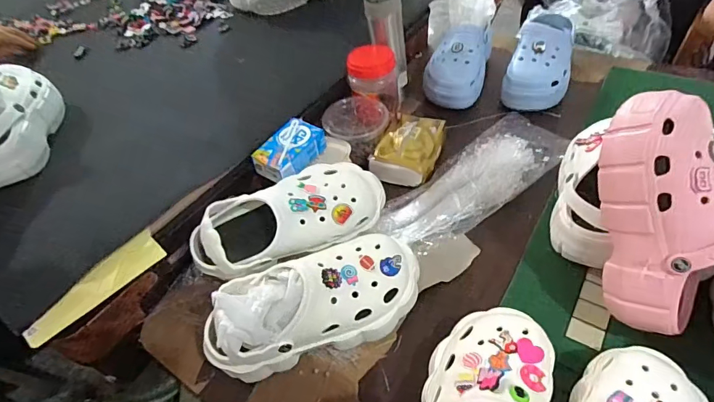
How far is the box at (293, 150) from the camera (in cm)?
68.4
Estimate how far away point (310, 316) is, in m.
0.461
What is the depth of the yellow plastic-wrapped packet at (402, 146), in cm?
72.4
